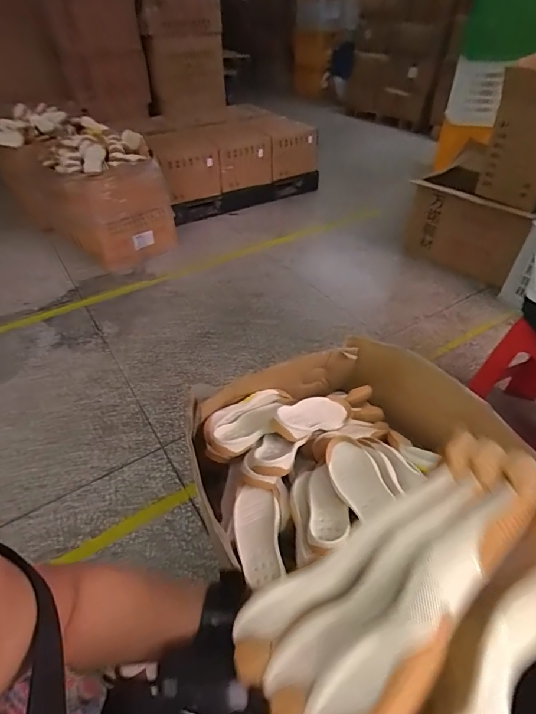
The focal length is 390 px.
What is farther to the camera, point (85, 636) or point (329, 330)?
point (329, 330)

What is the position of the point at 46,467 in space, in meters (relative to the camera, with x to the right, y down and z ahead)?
(-0.711, 0.355, 1.266)

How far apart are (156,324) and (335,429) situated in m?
1.16

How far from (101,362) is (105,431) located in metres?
0.35

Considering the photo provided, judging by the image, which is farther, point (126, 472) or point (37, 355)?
point (37, 355)

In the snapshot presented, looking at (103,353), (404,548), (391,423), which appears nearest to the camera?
(404,548)

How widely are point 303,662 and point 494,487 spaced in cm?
16.3

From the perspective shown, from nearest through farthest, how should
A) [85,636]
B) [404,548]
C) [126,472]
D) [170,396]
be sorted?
[404,548] < [85,636] < [126,472] < [170,396]

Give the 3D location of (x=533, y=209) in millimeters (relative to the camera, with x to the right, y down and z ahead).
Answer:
(1220, -675, 1811)

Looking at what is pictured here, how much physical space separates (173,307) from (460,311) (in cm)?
136.5

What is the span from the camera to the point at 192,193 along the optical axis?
2596 mm

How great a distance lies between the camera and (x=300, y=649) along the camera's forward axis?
0.734ft

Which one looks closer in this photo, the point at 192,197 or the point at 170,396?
the point at 170,396

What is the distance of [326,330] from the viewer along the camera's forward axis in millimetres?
1777

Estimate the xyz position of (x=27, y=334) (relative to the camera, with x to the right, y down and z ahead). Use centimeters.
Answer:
(-107.2, -10.1, 176.0)

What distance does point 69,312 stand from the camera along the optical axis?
6.174ft

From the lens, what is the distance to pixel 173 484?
1.22m

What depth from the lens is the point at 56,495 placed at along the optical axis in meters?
1.19

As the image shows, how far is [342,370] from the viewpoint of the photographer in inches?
39.62

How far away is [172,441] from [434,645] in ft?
3.94

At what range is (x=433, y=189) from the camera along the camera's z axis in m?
2.07

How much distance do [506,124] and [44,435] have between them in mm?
2254

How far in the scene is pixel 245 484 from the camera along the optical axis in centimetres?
78.4
